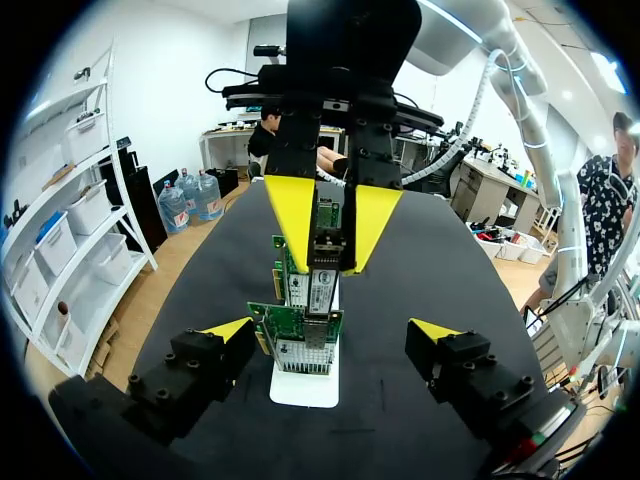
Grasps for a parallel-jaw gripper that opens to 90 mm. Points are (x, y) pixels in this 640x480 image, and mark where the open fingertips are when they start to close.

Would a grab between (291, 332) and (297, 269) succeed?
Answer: Yes

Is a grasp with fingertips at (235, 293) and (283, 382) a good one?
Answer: No

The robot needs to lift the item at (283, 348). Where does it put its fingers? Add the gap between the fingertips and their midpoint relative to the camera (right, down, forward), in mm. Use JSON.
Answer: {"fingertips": [[282, 304], [304, 280]], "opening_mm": 23, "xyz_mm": [-22, 28, 123]}

